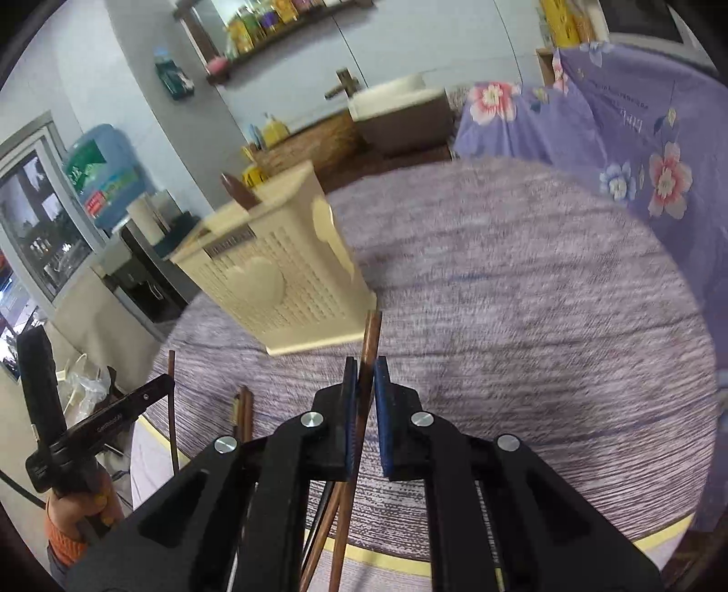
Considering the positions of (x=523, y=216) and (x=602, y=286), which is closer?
(x=602, y=286)

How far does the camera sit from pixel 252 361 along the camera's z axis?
30.4cm

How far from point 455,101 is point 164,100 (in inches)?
39.57

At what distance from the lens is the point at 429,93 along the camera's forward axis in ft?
1.606

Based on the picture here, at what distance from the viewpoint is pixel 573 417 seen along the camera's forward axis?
134 millimetres

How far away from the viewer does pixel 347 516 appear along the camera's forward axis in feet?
0.302

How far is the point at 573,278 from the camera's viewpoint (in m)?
0.204

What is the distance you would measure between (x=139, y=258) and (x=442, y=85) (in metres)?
1.246

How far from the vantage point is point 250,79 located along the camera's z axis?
2.760 ft

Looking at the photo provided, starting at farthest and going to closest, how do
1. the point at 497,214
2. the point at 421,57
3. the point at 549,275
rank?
the point at 421,57, the point at 497,214, the point at 549,275

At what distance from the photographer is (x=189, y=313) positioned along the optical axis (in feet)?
1.584

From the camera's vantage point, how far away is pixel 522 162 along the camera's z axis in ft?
1.197

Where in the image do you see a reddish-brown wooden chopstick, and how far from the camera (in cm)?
(371, 337), 13.6 cm

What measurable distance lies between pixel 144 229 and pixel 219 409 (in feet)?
2.542

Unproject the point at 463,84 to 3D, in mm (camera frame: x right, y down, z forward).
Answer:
(370, -784, 780)

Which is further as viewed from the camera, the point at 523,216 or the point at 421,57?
the point at 421,57

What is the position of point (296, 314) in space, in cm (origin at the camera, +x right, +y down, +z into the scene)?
(-6.2, 1.9, 25.0)

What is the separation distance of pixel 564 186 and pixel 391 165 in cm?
42.6
